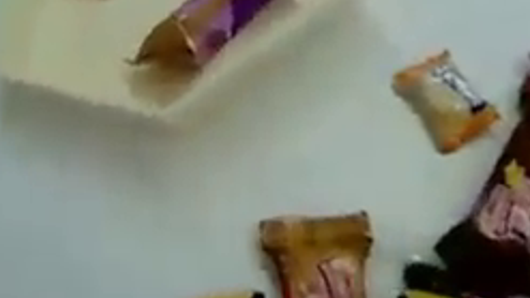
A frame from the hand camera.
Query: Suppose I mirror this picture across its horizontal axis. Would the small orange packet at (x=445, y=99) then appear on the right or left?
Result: right
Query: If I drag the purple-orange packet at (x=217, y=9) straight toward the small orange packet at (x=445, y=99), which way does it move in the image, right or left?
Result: right
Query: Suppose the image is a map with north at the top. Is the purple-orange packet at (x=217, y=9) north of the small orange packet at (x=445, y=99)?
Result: yes
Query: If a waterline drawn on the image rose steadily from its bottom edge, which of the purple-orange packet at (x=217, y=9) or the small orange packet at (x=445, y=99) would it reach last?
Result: the purple-orange packet
